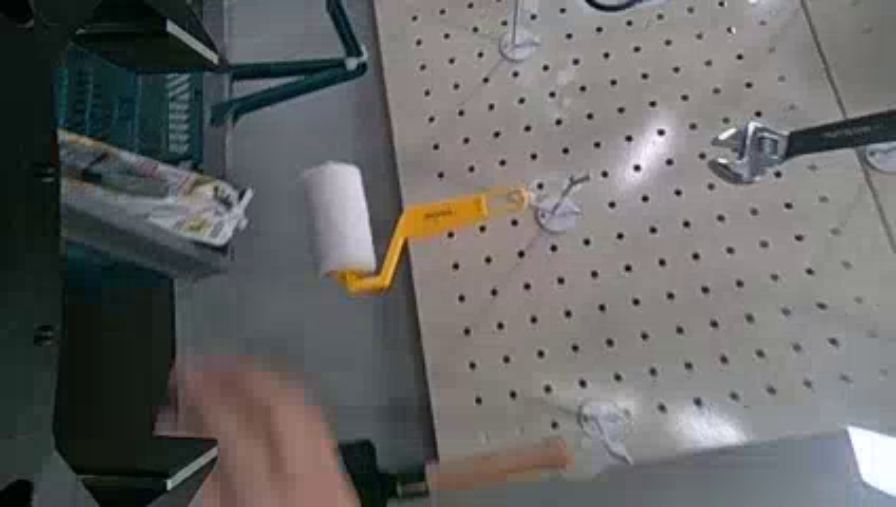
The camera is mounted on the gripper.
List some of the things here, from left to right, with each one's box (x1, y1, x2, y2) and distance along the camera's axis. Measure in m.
1. green plastic basket: [57, 44, 203, 167]; 0.353 m
2. yellow paint roller: [302, 163, 530, 294]; 0.317 m
3. wooden handle brush: [340, 437, 573, 507]; 0.287 m
4. white pegboard hook: [499, 0, 541, 61]; 0.444 m
5. white pegboard hook: [535, 173, 592, 234]; 0.405 m
6. white pegboard hook: [579, 401, 634, 465]; 0.369 m

